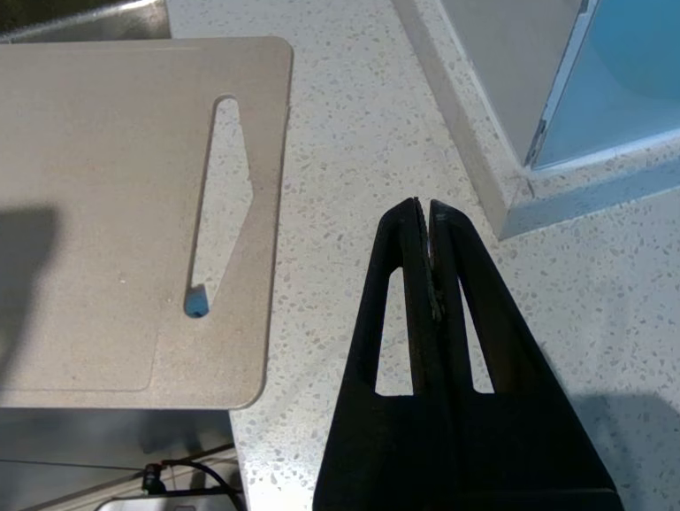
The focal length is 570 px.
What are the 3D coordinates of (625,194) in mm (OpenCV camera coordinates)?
(169, -36, 327)

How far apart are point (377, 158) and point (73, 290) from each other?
0.190 metres

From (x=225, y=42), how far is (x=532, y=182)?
0.750 ft

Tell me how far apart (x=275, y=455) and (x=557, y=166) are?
0.679 ft

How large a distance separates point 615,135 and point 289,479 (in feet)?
0.773

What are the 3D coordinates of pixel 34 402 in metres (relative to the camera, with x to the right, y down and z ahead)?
(-0.151, 0.072, 0.292)

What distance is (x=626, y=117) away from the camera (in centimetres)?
27.3

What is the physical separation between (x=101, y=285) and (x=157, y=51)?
0.561 feet

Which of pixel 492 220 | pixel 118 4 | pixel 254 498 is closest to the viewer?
pixel 254 498

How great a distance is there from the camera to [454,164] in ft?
1.153

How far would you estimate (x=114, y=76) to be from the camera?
380 mm

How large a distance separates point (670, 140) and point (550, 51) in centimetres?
12.6

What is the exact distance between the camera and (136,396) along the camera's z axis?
284mm

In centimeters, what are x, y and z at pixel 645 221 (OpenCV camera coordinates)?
(18.3, -2.0, 33.1)

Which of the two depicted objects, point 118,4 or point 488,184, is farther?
point 118,4

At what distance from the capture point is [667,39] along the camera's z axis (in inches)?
8.70

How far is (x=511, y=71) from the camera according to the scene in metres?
0.269

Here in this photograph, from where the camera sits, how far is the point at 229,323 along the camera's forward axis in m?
0.294

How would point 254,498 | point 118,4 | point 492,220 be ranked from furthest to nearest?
point 118,4, point 492,220, point 254,498

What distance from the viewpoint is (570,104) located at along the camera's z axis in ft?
0.819

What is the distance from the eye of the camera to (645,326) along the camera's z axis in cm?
30.2

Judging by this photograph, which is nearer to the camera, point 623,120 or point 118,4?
point 623,120
